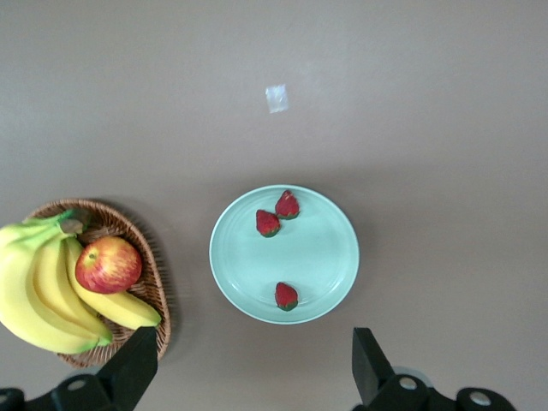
Compare the true physical dimensions of the mint-green plate at [312, 254] and the red-yellow apple at [109, 265]. Which is smaller? The red-yellow apple
To get to the mint-green plate at [312, 254], what vertical direction in the photo does the small white label at [276, 96] need to move in? Down
Which direction, right or left, would a robot push the red-yellow apple at [109, 265] to get it to the small white label at [276, 96]? Right
